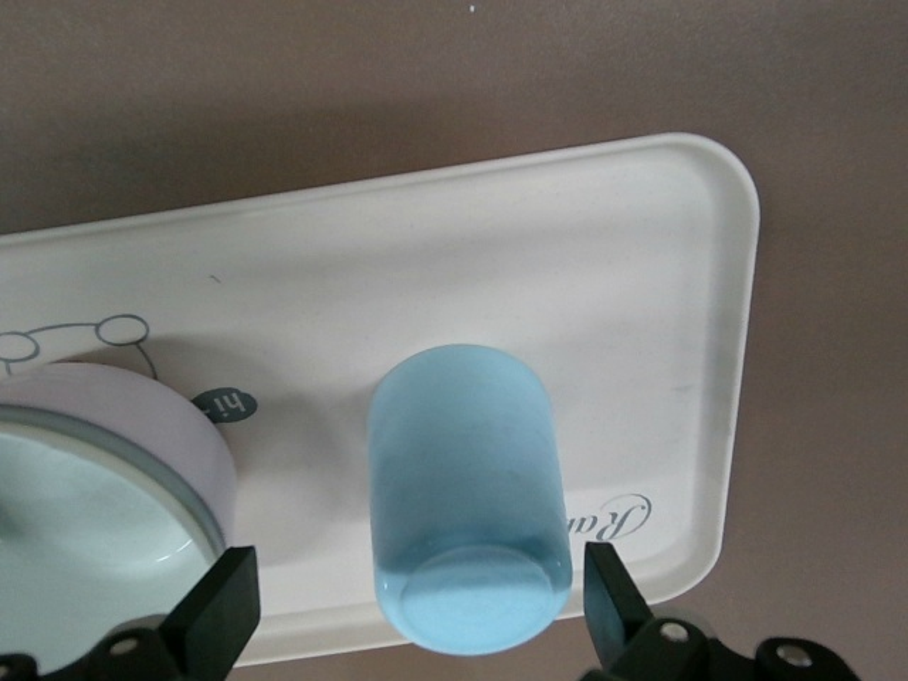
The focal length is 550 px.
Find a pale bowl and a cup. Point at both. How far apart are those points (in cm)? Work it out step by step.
Pale bowl: at (100, 497), depth ≈ 21.1 cm
Cup: at (468, 497), depth ≈ 14.8 cm
Gap in the image plane ≈ 14.3 cm
Depth gap = 21.1 - 14.8 = 6.3 cm
Straight-line distance = √(gap in the image plane² + depth gap²) = √(14.3² + 6.3²) = 15.6 cm
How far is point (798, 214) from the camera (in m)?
0.194
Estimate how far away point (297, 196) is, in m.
0.179
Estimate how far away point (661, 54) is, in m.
0.168
